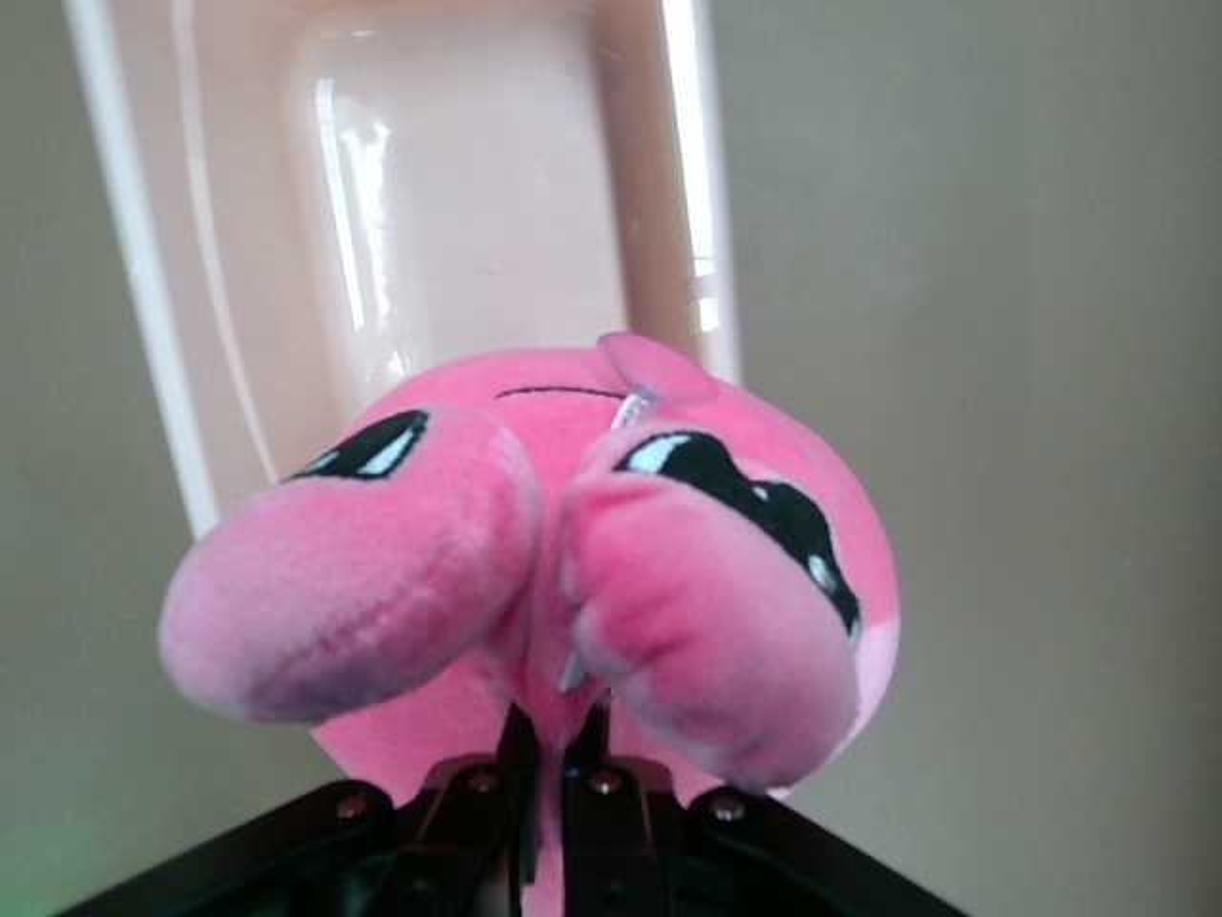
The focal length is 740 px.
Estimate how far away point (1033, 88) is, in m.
0.40
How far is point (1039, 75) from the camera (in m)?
0.40
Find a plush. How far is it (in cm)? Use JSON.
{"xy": [554, 533], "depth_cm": 13.7}
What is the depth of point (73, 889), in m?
0.51
